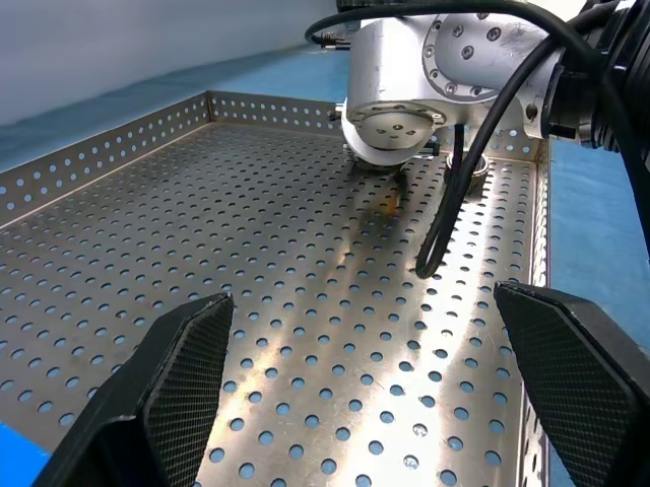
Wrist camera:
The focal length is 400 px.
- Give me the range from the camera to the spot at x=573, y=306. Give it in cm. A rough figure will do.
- 8 cm
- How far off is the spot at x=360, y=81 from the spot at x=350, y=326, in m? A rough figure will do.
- 0.13 m
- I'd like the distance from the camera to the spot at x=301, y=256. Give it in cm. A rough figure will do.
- 27 cm
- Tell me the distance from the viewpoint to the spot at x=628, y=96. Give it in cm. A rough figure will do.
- 14 cm
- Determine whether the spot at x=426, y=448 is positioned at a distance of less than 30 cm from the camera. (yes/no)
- yes
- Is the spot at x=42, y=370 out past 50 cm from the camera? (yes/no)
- no
